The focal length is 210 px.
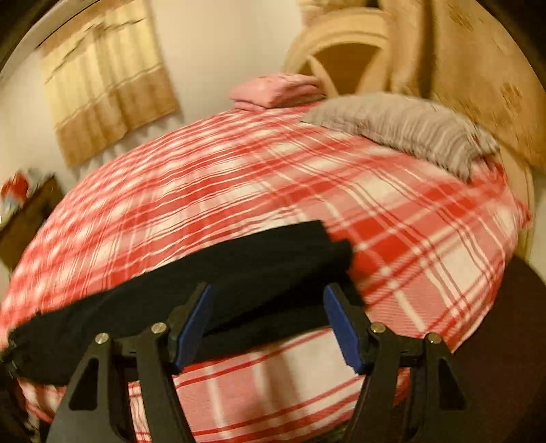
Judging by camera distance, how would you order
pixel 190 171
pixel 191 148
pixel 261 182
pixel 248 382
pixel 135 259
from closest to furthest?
pixel 248 382 → pixel 135 259 → pixel 261 182 → pixel 190 171 → pixel 191 148

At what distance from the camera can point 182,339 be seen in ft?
0.224

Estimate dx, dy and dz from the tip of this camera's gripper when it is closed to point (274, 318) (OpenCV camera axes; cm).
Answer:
(0.5, 3.7, 4.0)

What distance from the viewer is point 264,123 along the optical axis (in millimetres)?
782

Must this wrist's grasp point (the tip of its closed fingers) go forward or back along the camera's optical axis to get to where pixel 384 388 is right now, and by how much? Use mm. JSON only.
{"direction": "back", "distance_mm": 87}

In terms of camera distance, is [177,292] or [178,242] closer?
[177,292]

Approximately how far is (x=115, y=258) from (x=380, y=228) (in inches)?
18.23

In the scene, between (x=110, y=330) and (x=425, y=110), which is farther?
(x=425, y=110)

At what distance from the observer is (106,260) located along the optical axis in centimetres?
34.7

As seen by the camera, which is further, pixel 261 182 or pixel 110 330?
pixel 261 182

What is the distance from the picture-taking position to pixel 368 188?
28.3cm

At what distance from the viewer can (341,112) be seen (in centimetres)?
57.1

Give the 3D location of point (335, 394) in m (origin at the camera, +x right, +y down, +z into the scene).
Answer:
(0.048, 0.113, 0.107)

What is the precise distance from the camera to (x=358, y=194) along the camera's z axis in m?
0.280

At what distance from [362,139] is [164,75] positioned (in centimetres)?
214.8

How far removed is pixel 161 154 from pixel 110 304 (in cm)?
79.6

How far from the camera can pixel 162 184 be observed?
1.795 ft

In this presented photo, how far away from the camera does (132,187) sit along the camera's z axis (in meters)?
0.604

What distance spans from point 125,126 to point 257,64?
1579mm

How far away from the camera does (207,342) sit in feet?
0.544

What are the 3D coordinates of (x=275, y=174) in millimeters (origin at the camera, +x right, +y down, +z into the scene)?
(19, -125, 438)

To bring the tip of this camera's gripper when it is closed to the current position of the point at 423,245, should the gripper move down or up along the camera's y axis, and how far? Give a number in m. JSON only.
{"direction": "up", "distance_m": 0.024}

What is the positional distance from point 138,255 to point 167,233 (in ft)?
0.230

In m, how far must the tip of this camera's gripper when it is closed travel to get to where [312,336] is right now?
0.061

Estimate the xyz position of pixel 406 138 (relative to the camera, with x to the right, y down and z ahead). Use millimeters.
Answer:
(338, -229, 384)

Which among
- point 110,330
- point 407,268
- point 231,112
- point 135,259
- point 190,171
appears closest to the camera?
point 407,268

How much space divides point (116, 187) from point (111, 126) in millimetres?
1700
